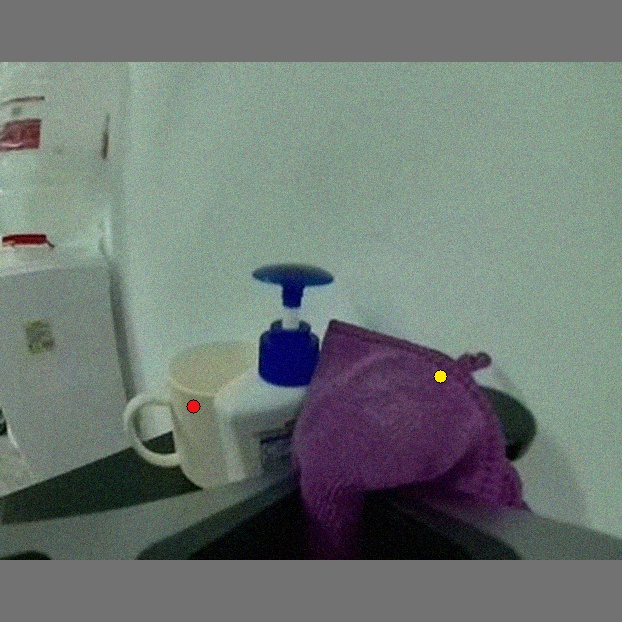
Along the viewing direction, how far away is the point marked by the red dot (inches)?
6.8 inches
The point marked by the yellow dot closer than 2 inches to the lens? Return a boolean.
False
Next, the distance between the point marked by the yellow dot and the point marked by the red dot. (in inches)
5.6 inches
